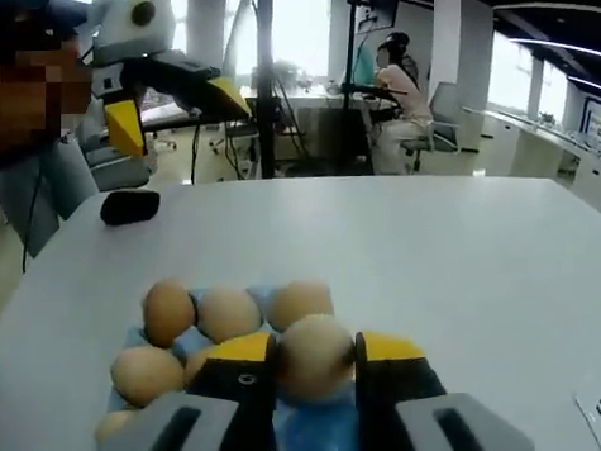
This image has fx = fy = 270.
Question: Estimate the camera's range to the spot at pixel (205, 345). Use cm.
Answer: Roughly 14.1 centimetres.

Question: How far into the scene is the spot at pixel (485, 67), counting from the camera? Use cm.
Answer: I'd say 275.4 centimetres.

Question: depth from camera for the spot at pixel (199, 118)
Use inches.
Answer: Roughly 15.4 inches.

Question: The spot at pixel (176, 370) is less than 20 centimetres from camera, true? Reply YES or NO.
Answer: YES.

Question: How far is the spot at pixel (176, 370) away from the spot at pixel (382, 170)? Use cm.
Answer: About 191.9 centimetres.

